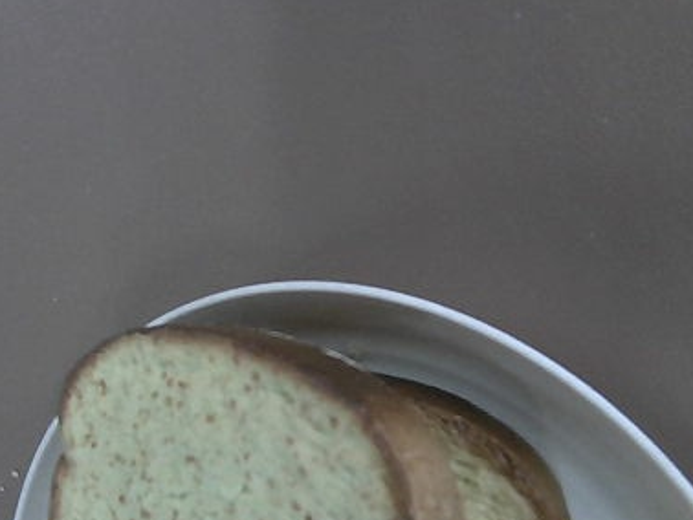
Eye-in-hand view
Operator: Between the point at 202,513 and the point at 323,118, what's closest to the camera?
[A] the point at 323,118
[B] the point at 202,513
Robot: B
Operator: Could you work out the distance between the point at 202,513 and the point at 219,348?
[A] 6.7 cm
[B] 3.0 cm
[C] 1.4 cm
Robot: B
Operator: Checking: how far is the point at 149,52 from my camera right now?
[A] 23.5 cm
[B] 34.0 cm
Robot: A
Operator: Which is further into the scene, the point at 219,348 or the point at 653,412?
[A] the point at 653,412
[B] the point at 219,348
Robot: A
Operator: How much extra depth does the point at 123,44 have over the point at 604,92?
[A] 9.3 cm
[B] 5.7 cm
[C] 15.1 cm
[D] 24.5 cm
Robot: B
